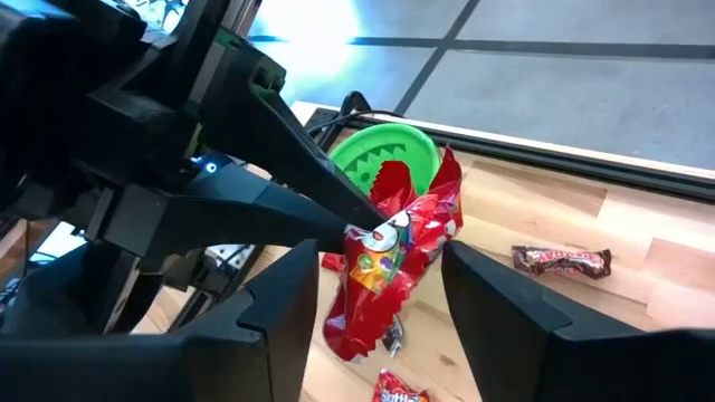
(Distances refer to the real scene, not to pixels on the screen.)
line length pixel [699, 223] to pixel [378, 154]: 36.3 centimeters
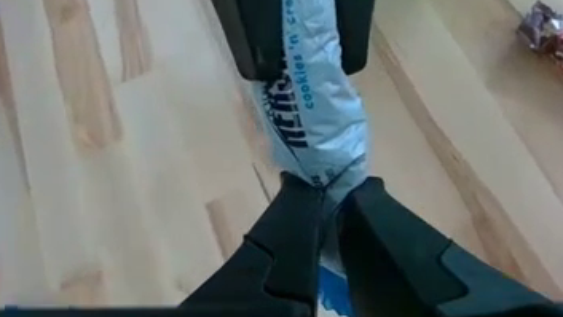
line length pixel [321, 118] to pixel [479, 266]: 3.6 centimeters
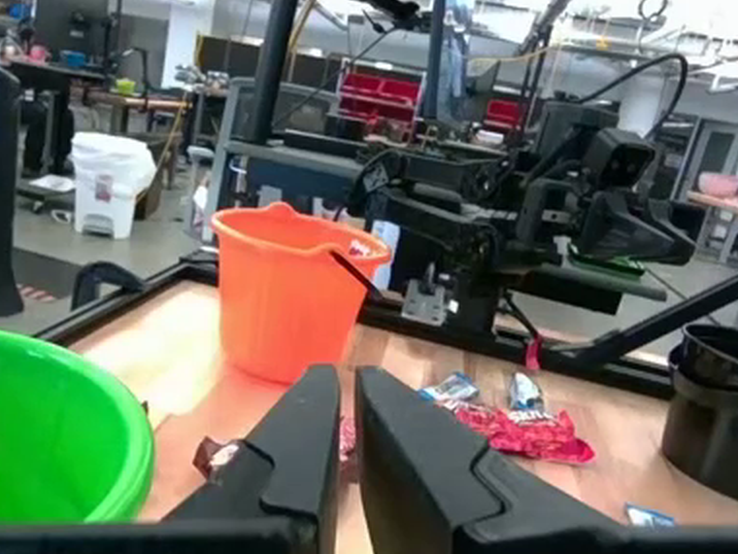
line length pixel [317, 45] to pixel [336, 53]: 16.3 centimeters
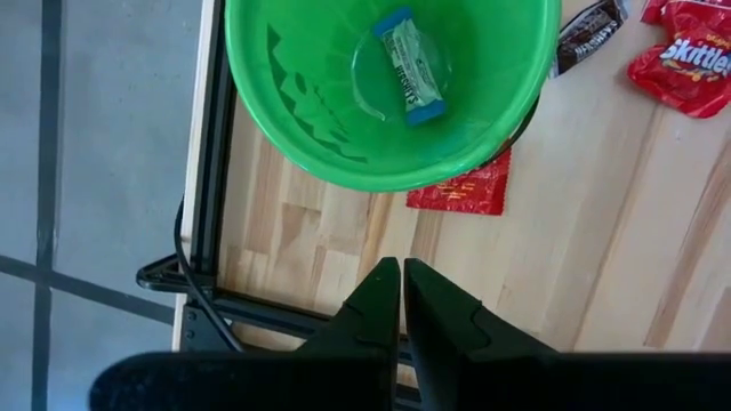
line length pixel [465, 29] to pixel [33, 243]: 180.9 centimeters
